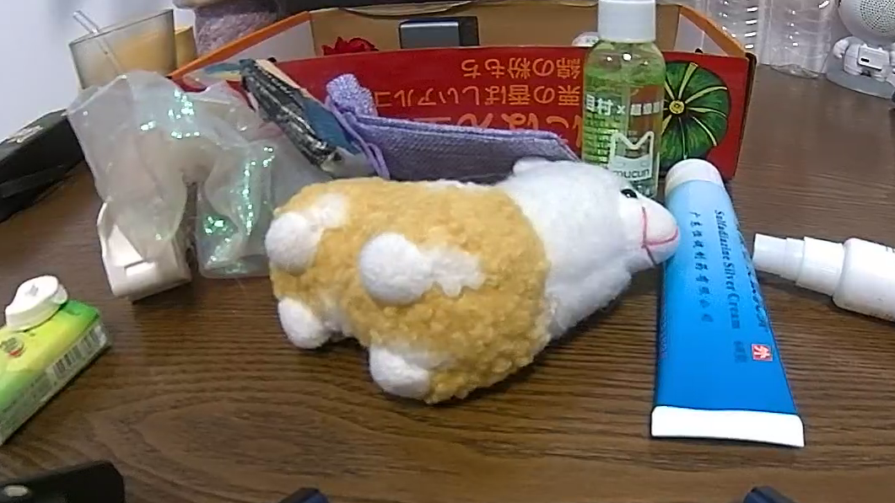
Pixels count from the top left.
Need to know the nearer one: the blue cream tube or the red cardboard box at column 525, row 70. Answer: The blue cream tube.
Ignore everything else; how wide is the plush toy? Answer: ~6 cm.
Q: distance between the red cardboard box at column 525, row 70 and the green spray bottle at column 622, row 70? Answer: ~9 cm.
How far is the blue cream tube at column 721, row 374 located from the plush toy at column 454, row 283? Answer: ~8 cm.
